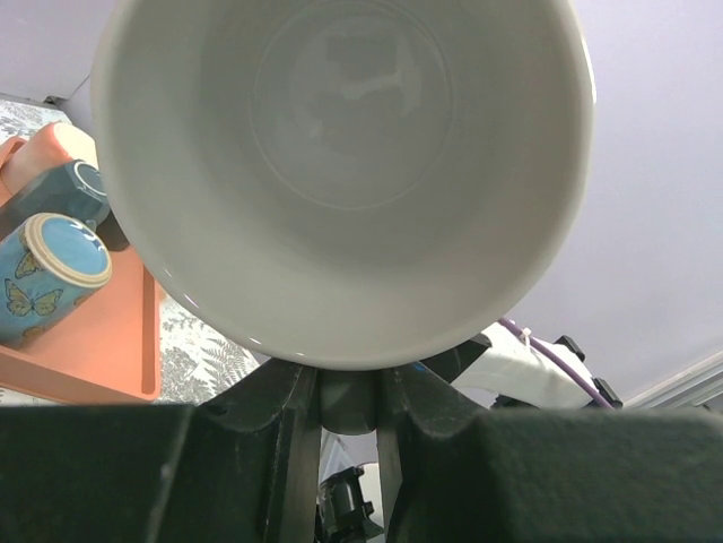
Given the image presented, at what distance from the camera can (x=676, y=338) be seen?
2.448ft

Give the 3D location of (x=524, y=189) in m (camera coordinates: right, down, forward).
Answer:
(0.039, -0.020, 0.100)

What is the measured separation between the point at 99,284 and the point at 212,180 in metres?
0.35

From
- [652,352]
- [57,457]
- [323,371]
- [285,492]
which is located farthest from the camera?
[652,352]

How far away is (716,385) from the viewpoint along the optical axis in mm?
720

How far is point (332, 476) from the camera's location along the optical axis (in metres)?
0.56

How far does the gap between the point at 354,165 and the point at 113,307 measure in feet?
1.75

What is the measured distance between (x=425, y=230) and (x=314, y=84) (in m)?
0.05

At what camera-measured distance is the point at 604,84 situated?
26.62 inches

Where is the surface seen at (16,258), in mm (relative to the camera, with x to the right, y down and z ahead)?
(-283, -14, 368)

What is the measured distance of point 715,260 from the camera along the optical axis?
2.337 feet

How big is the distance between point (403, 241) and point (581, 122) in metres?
0.05

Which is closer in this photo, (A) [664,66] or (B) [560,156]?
(B) [560,156]

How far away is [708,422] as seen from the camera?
0.03 m

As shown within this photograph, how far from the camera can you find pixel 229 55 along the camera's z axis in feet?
0.36

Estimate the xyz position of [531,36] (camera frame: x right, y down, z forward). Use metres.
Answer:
(0.036, -0.048, 0.088)

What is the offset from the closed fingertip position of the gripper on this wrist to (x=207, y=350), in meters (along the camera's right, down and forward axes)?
(-0.230, 0.100, 0.553)

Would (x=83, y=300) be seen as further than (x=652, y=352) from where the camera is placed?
No

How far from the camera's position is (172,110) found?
103mm

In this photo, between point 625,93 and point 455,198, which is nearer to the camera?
point 455,198

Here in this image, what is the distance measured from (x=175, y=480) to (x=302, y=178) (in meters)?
0.11

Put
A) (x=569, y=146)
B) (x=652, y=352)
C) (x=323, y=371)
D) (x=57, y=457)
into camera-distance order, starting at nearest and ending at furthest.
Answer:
(x=57, y=457) → (x=569, y=146) → (x=323, y=371) → (x=652, y=352)

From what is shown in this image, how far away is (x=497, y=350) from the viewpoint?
363mm

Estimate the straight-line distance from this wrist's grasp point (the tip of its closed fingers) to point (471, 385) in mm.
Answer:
268

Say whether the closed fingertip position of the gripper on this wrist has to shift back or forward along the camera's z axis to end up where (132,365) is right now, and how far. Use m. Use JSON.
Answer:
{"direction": "forward", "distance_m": 0.385}

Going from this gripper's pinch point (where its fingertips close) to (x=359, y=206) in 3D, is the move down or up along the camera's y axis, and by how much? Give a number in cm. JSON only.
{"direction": "up", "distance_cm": 3.9}

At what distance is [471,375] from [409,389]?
0.31m
